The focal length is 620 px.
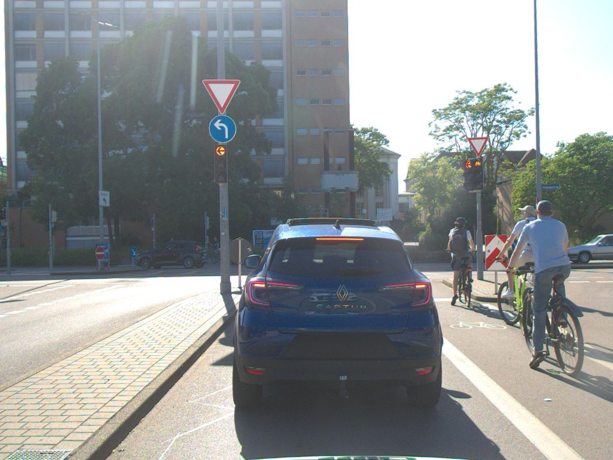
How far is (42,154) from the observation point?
51.2 metres

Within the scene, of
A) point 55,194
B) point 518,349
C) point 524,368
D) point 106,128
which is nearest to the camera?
point 524,368

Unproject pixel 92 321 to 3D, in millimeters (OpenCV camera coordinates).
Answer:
(-3668, 1488, 10817)

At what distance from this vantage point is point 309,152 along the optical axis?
79600 millimetres

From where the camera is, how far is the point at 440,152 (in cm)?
6958

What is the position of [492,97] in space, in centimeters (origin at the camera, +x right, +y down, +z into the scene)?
(1996, -1357, 6553)

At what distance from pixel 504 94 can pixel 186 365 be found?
64.1m

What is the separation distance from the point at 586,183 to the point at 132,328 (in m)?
38.5

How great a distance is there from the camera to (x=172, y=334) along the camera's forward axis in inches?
328

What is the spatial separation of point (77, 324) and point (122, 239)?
56.9 metres

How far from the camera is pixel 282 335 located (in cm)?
484

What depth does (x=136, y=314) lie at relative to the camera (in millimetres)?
11569

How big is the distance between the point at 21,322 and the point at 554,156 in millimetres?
42664

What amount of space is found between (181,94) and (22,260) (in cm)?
2408

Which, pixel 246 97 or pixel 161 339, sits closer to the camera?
pixel 161 339

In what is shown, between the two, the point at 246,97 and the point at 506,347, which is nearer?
the point at 506,347

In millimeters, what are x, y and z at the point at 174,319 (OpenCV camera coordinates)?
(-2075, 1334, 9834)

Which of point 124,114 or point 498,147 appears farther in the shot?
point 498,147

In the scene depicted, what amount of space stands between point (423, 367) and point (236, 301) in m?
7.58

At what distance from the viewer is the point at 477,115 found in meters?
66.7

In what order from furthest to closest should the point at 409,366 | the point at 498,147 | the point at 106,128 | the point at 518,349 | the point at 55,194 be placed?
the point at 498,147 → the point at 106,128 → the point at 55,194 → the point at 518,349 → the point at 409,366

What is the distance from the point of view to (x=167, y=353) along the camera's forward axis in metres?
7.13

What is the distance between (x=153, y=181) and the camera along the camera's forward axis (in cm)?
5087
